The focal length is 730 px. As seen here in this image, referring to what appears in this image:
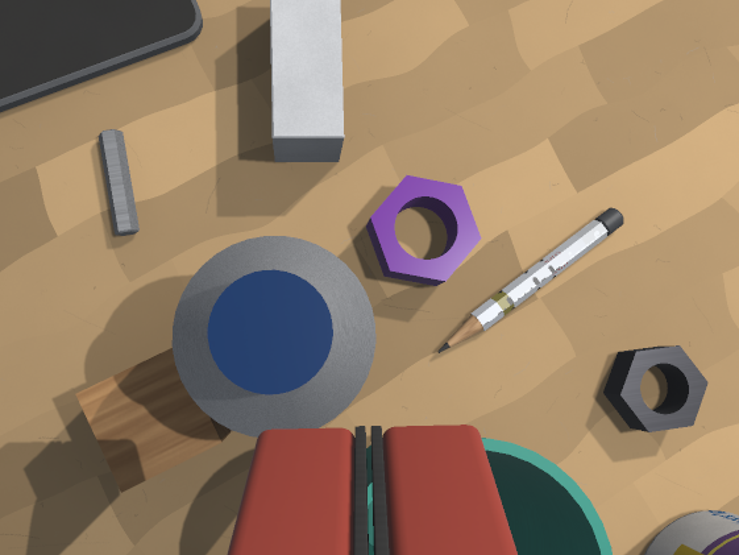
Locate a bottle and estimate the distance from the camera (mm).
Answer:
[273,335], 175 mm

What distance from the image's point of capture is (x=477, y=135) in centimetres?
31.2

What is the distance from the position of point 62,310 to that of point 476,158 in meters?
0.180

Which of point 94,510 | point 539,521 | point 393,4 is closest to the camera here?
point 539,521

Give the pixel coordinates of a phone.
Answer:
(52, 30)

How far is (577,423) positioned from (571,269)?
0.212 feet

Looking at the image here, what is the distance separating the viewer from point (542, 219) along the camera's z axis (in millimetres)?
311

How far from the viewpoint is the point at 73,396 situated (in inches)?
11.19

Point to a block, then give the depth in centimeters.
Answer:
[148, 421], 25.0 centimeters

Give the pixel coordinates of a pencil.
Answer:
(538, 276)

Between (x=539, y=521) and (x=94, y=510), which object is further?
(x=94, y=510)

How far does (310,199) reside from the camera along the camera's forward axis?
0.302 m

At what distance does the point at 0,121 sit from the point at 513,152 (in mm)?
211

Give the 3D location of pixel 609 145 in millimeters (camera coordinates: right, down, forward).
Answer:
(104, -57, 317)

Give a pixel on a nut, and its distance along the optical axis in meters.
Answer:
(444,208), 0.292 meters

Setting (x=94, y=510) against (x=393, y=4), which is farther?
(x=393, y=4)

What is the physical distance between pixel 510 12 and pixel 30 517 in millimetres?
285

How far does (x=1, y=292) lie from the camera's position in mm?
286

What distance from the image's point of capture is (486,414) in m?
0.299

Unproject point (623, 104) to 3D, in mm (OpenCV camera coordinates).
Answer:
(111, -75, 320)

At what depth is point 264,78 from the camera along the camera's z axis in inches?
12.02

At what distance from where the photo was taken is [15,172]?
29.1 cm
